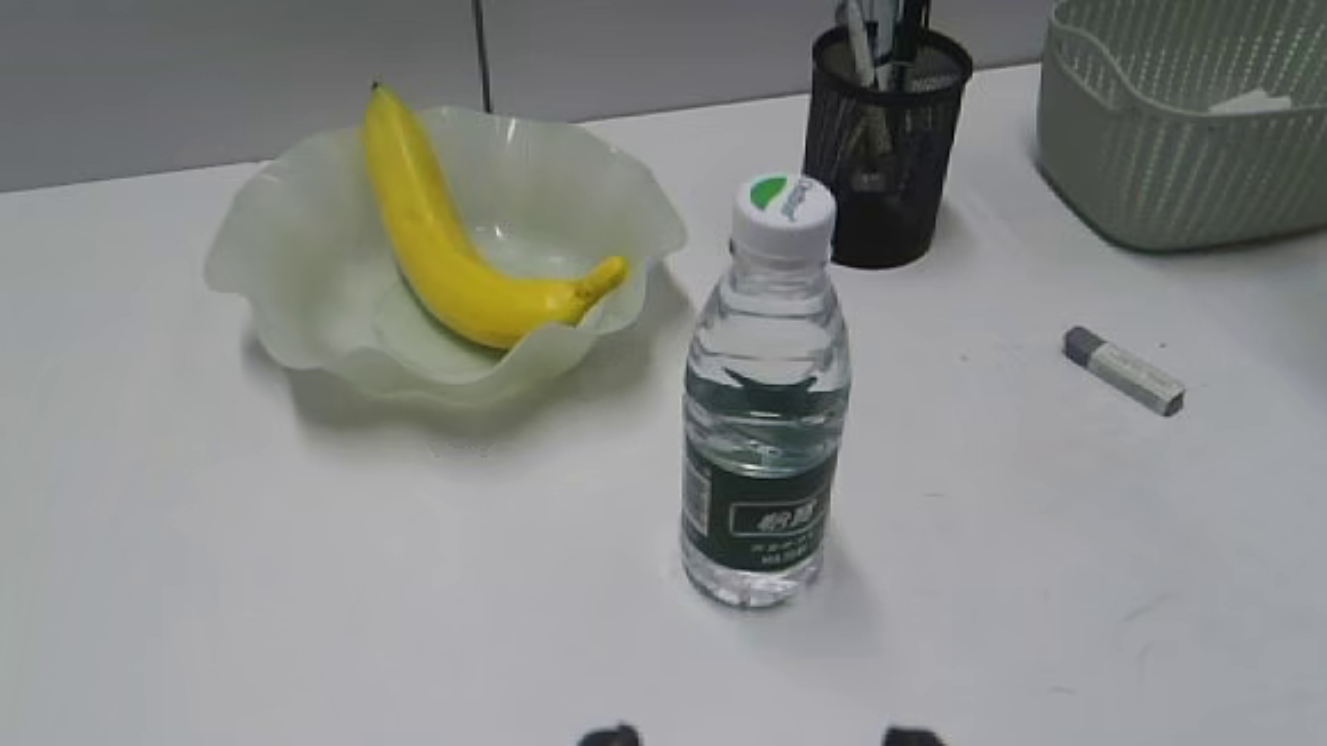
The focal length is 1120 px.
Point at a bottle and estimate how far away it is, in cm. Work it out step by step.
Pixel: (767, 410)
Edge pixels: (682, 390), (849, 394)
Apparent size = √((849 - 682)² + (394 - 390)²) = 167 px
Real size ≈ 5.7 cm
Depth = focal length × real size / apparent size = 1120 × 5.7 / 167 = 38.2 cm
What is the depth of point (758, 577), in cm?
43.4
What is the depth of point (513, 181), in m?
0.604
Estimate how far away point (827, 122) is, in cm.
57.3
